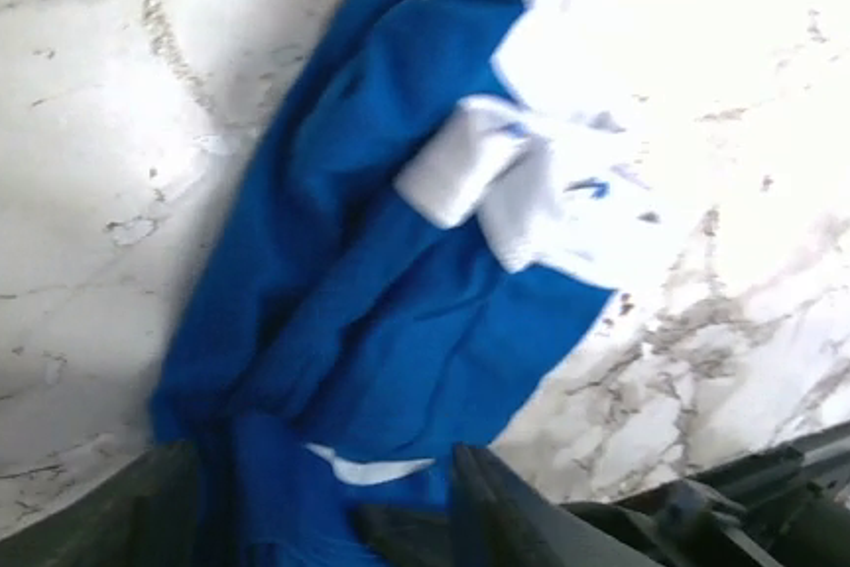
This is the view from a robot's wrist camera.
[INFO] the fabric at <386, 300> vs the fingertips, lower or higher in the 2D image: higher
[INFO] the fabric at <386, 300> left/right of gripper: right
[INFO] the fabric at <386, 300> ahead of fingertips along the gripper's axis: 3.4 cm
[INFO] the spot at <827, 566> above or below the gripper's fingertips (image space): below
